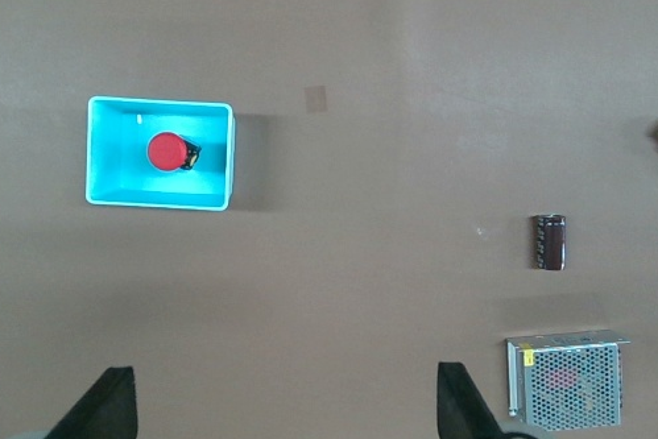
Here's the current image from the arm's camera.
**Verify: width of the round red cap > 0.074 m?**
No.

